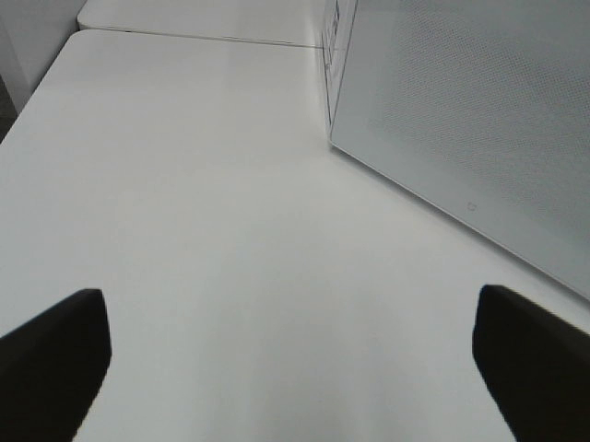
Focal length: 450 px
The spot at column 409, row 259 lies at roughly 43.6 centimeters from the camera.
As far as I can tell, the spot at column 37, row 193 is 44.9 centimeters from the camera.
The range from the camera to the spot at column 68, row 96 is 55.8 centimeters.
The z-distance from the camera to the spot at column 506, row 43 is 30.1 centimeters.
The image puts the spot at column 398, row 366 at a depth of 36.2 centimeters.
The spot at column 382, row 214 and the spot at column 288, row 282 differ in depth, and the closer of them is the spot at column 288, row 282.
